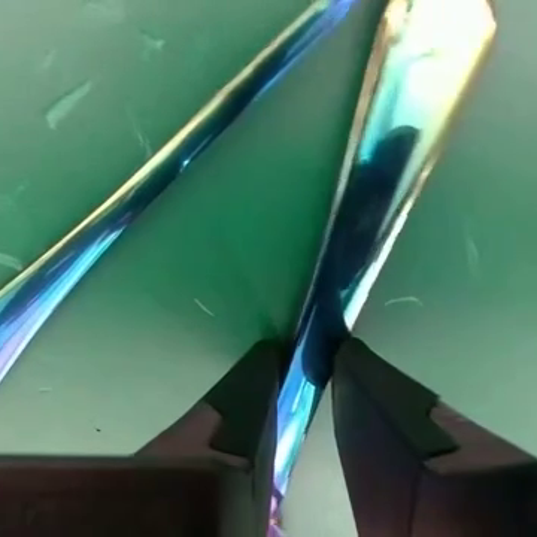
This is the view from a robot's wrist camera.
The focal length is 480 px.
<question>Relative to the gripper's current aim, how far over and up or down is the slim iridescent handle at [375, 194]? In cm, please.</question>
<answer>right by 1.0 cm, up by 3.9 cm</answer>
